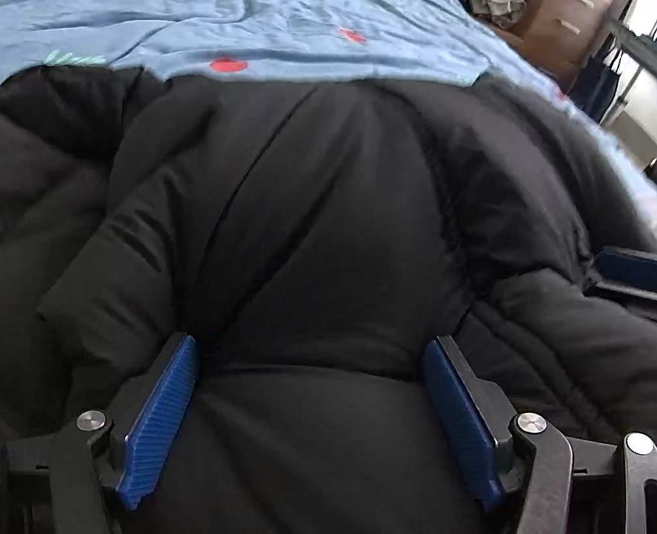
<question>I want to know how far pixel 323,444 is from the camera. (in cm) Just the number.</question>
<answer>8.7</answer>
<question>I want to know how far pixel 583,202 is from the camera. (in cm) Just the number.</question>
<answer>19.1</answer>
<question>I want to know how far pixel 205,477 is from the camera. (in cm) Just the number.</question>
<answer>8.0</answer>
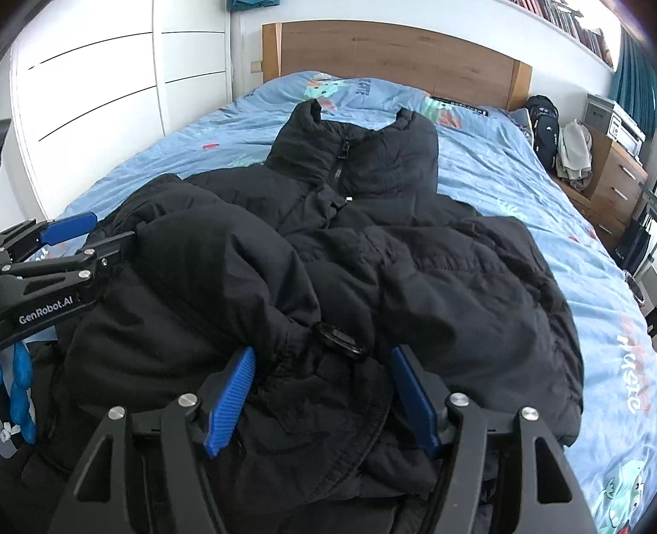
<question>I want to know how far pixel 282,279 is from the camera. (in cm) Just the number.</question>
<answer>13.0</answer>
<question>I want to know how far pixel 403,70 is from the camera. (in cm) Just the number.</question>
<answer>106.5</answer>
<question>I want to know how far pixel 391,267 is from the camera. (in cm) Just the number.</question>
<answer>14.6</answer>
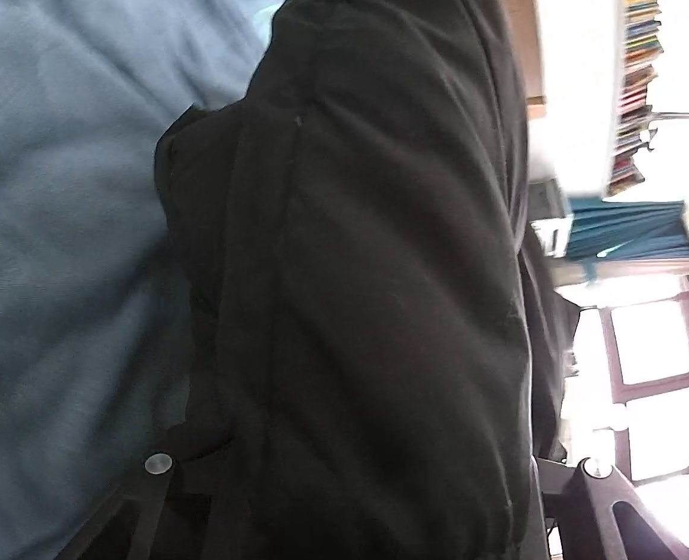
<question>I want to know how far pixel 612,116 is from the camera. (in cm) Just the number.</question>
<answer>131.5</answer>
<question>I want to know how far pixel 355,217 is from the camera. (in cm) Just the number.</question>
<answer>6.7</answer>
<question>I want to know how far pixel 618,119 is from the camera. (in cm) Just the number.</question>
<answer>132.3</answer>
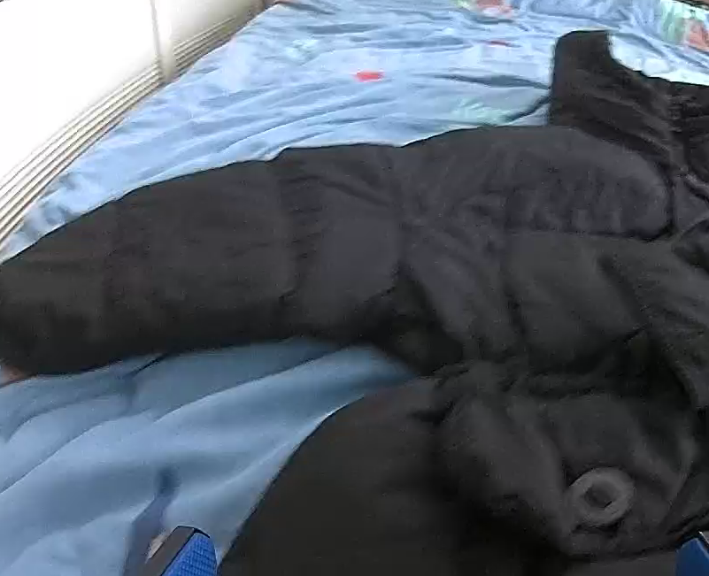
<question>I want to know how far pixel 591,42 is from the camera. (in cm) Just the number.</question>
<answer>53.0</answer>
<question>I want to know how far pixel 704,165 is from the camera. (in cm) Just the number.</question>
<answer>44.2</answer>
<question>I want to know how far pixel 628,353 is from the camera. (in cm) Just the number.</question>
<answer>28.4</answer>
